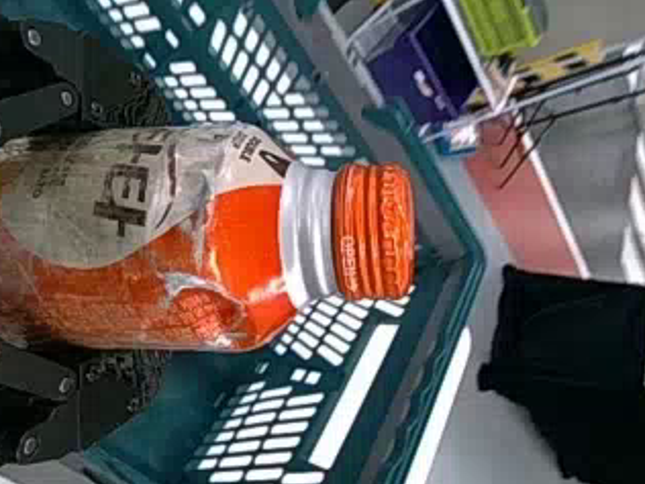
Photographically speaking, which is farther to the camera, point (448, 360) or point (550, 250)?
point (550, 250)

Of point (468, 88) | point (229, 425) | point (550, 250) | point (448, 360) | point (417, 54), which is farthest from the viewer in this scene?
point (550, 250)

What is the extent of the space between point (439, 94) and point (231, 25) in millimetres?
1460

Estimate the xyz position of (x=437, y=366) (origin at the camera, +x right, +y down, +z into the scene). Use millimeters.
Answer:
(89, 96, 337)

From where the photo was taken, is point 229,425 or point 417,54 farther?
point 417,54

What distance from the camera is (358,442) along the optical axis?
0.33m

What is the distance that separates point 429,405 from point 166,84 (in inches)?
14.84

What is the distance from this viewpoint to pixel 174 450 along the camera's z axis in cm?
44.3

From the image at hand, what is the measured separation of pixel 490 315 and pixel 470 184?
2.571ft

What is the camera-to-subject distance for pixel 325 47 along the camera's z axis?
0.32 meters

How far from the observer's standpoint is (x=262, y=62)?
0.35 metres

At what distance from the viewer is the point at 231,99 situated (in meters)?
0.40

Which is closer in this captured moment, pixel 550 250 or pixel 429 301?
pixel 429 301

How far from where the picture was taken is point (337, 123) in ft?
1.18

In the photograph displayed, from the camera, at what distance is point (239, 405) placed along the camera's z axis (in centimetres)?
46.0

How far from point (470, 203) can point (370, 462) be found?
97.09 inches

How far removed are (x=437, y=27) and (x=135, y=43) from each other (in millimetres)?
1579

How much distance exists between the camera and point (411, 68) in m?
1.64

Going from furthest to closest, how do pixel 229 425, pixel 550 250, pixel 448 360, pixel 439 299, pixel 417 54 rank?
pixel 550 250, pixel 417 54, pixel 229 425, pixel 439 299, pixel 448 360

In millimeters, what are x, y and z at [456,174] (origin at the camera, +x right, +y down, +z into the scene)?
(777, -391, 2539)

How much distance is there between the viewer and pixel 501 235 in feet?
9.32

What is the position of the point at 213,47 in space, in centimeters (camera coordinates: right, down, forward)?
(-9.1, -16.2, 37.0)

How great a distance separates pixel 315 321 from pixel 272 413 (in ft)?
0.35
